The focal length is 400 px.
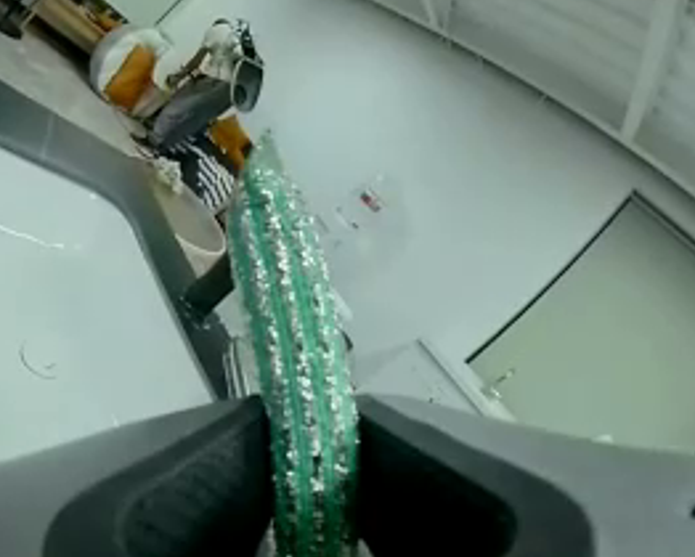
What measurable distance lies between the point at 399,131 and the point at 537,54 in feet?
4.435

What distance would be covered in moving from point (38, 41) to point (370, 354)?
3793mm

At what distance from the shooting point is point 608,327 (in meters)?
2.562

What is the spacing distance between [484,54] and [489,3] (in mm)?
437

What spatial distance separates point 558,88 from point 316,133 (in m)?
2.140

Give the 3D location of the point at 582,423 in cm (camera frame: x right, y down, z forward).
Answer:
(155.4, 99.5, 250.0)

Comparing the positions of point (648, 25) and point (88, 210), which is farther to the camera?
point (648, 25)

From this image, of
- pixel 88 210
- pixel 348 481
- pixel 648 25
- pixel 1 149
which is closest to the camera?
pixel 348 481

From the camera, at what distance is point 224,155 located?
3.449 m

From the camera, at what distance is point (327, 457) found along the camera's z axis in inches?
3.61

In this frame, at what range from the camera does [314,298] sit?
3.88 inches

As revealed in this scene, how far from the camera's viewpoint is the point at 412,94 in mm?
3337

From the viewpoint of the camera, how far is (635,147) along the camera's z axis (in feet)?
8.209

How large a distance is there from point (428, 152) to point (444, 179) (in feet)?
0.924

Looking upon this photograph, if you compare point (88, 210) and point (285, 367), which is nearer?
point (285, 367)

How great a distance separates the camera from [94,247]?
1.586 ft

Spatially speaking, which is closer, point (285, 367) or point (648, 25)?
point (285, 367)

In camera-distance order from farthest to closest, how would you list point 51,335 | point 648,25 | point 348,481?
point 648,25 → point 51,335 → point 348,481

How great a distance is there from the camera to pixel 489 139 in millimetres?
3052

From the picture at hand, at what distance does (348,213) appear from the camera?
301.0cm

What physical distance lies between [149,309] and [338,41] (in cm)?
409.9

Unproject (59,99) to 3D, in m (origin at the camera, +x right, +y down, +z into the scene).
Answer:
(-2.048, -1.219, 2.222)

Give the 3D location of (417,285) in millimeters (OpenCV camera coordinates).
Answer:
(528, 55, 3028)
